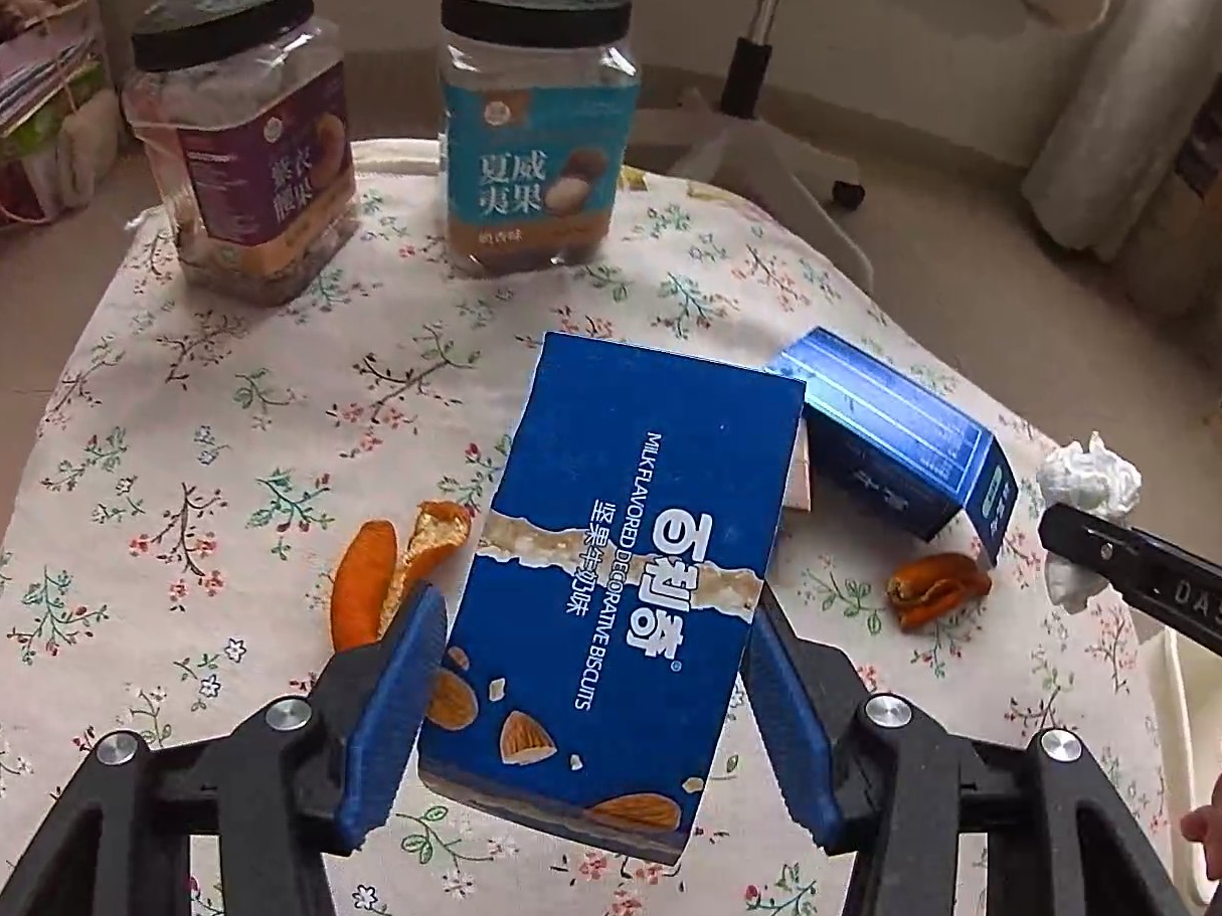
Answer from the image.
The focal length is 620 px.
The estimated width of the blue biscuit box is 2 inches.
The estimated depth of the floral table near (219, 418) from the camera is 10 inches.
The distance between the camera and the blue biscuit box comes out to 4 inches.
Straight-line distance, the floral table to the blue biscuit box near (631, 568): 9 inches.
